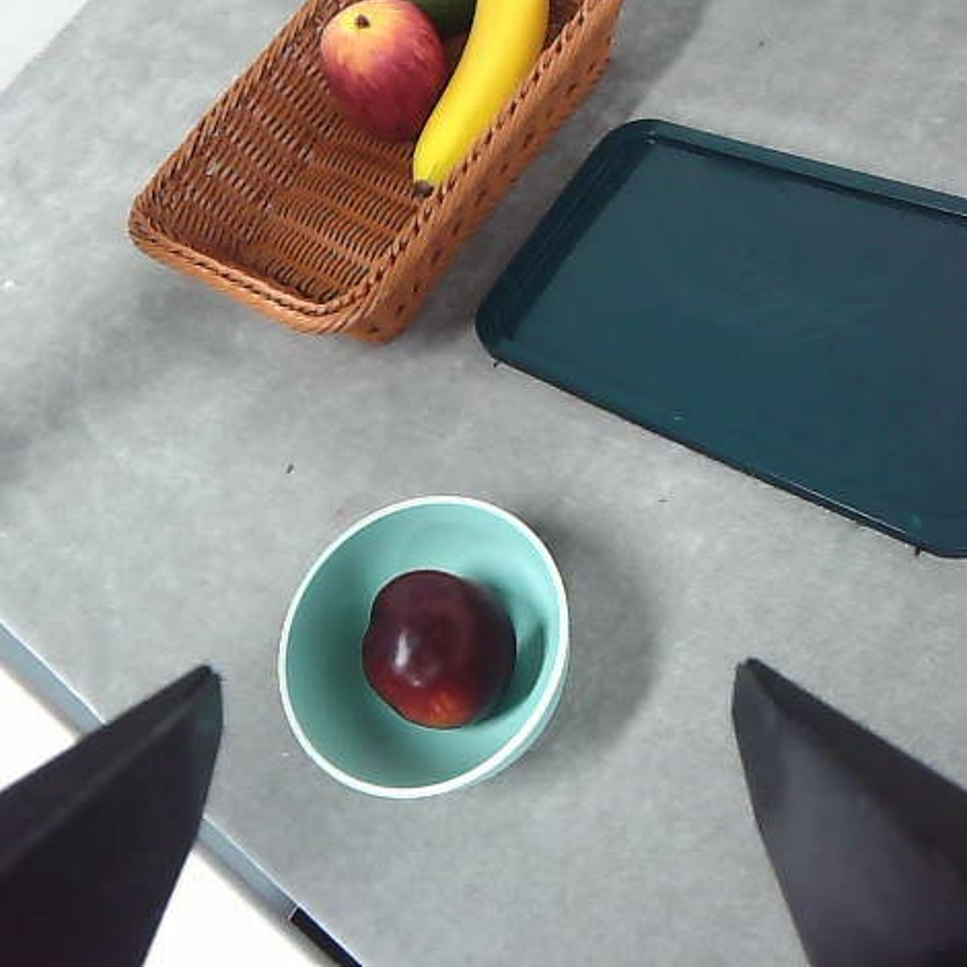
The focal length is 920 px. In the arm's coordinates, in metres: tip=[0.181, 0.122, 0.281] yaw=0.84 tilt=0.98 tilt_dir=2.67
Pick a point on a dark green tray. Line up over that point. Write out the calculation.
Dark green tray: at (887, 348)
Where the gripper would land: (730, 921)
Error right in the image ≈ 0.097 m
Error up in the image ≈ 0.220 m
Image right, in the arm's axes = (cos(yaw), sin(yaw)) = (cos(0.84), sin(0.84)) = (0.667, 0.745)
Image up, in the arm's axes = (-sin(yaw), cos(yaw)) = (-0.745, 0.667)
Move = error right × image right + error up × image up = 0.097 × (0.667, 0.745) + 0.220 × (-0.745, 0.667) = (-0.099, 0.219) m
New position = tip + move = (0.181, 0.122) + (-0.099, 0.219) = (0.082, 0.341) m
Distance to move = √((-0.099)² + 0.219²) = 0.240 m
Lined up before moving (within 0.02 m)? 0.240 ≥ 0.02, so no
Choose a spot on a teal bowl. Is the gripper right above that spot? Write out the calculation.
Teal bowl: at (375, 751)
Where the gripper would land: (730, 921)
Error right in the image ≈ -0.124 m
Error up in the image ≈ 0.059 m
Image right, in the arm's axes = (cos(yaw), sin(yaw)) = (cos(0.84), sin(0.84)) = (0.667, 0.745)
Image up, in the arm's axes = (-sin(yaw), cos(yaw)) = (-0.745, 0.667)
Move = error right × image right + error up × image up = -0.124 × (0.667, 0.745) + 0.059 × (-0.745, 0.667) = (-0.127, -0.053) m
New position = tip + move = (0.181, 0.122) + (-0.127, -0.053) = (0.054, 0.069) m
Distance to move = √((-0.127)² + (-0.053)²) = 0.138 m
Lined up (within 0.02 m)? 0.138 ≥ 0.02, so no
